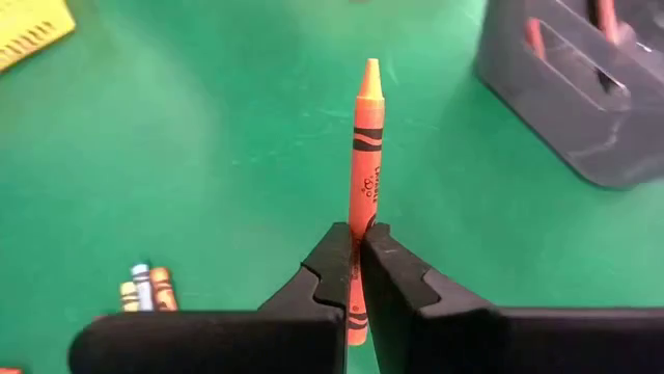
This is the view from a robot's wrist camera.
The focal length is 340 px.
camera to the surface at (586, 184) distance pls Answer: 189 mm
Could you figure out which of the surface at (302, 75) and the surface at (241, 255) is farther away? Answer: the surface at (302, 75)
Nearer to camera: the surface at (136, 150), or the surface at (346, 296)? Answer: the surface at (346, 296)
How far is the surface at (77, 163) from where the picture was taken? Answer: 245 mm
does the camera sit more than 440 mm from the surface at (58, 321)
Return a boolean. Answer: false
